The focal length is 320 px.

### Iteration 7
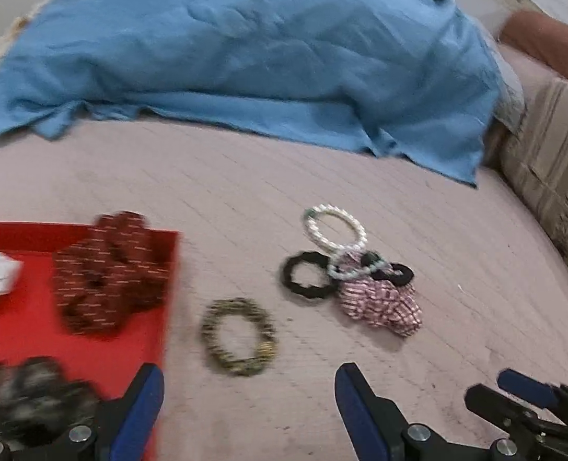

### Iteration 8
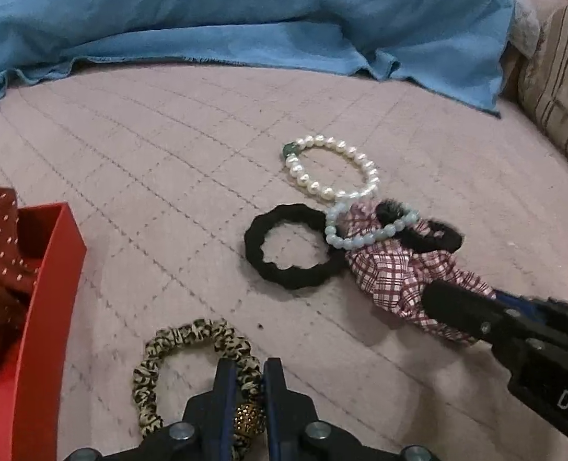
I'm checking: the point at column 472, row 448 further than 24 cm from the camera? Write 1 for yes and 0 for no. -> 0
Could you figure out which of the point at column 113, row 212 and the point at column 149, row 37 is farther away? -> the point at column 149, row 37
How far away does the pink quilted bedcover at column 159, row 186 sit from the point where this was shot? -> about 18.8 cm
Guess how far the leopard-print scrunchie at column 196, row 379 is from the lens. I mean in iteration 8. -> about 11.8 cm
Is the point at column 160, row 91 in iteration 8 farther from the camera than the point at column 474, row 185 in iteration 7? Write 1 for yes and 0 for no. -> 0
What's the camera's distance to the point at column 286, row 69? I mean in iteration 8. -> about 34.5 cm
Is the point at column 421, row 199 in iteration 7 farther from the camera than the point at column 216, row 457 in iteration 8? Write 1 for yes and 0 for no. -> 1
